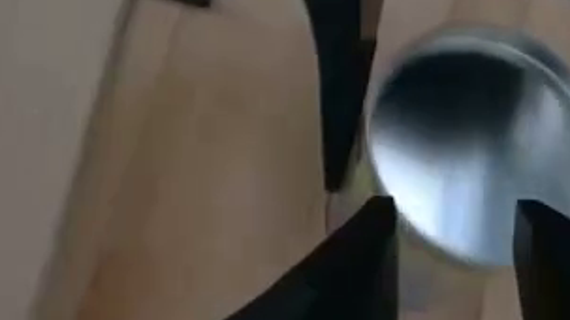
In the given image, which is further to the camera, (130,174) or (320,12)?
(130,174)

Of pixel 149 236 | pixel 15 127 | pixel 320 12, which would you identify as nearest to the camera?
pixel 15 127

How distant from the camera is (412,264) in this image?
307mm

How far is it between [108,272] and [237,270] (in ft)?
0.185

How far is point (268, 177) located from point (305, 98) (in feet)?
0.147

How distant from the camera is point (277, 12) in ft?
1.058

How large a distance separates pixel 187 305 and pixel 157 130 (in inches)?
3.27

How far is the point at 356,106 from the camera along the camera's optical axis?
0.617 ft

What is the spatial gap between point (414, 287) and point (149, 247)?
12.8cm

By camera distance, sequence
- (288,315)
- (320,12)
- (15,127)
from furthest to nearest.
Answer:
(320,12), (15,127), (288,315)

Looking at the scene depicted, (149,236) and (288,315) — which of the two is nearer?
(288,315)

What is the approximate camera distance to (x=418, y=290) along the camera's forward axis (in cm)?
30.5

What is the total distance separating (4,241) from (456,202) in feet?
0.380

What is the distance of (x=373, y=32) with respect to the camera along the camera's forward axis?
0.628 feet

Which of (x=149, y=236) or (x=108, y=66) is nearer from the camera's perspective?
(x=108, y=66)

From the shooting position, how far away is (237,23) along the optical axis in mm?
320

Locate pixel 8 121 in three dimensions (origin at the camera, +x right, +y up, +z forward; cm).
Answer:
(-6.3, 0.9, 15.8)

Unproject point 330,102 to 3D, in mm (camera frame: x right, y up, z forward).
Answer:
(14, 18, 191)

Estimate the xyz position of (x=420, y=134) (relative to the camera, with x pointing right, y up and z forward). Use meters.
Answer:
(0.041, 0.008, 0.182)

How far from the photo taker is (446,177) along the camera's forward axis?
7.08 inches

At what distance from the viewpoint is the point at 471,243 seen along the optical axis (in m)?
0.176

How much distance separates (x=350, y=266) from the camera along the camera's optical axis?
7.8 cm

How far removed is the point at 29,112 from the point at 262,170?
15.9 cm
